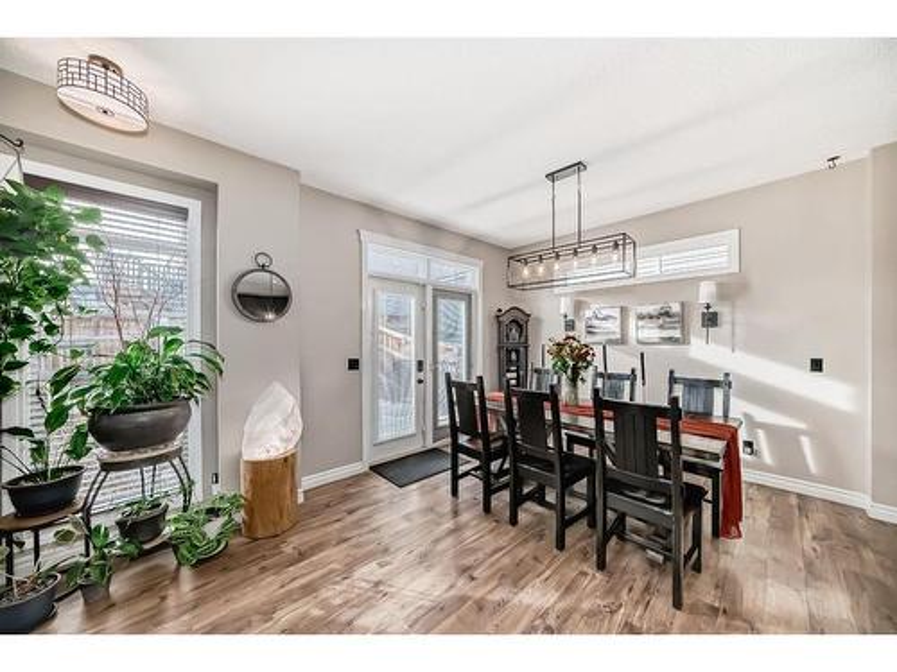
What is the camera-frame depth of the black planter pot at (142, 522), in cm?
204.9
